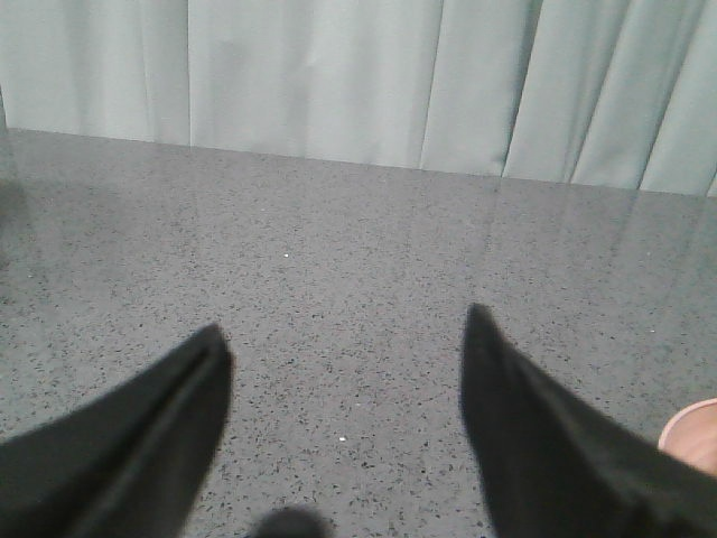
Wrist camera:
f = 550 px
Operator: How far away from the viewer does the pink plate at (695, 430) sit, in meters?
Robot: Around 0.325 meters.
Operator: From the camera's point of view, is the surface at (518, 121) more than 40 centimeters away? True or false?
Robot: True.
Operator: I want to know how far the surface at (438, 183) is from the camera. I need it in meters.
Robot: Around 0.719 meters.
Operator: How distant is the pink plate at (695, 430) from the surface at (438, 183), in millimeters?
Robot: Around 447 millimeters.
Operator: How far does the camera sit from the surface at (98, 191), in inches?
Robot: Around 24.0 inches.
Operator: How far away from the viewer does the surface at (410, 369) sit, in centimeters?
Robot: Around 38.9 centimeters.
